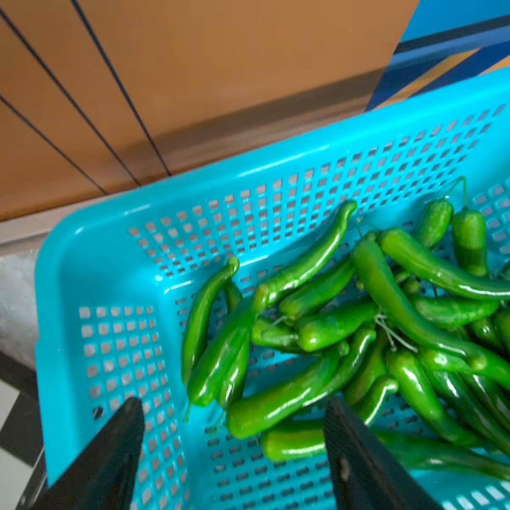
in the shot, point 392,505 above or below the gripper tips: Below
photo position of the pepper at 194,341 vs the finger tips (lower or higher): Higher
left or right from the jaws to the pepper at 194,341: Left
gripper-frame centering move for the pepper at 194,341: Left by 0.033 m and down by 0.074 m
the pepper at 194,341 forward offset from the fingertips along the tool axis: 0.110 m
